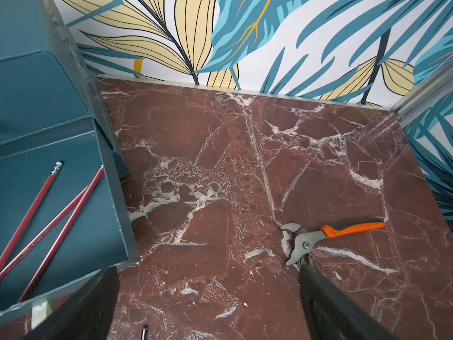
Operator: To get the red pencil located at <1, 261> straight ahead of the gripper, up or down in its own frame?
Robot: down
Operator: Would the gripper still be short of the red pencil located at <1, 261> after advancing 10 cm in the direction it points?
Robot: nope
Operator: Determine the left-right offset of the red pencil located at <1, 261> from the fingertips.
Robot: left by 23.0 cm
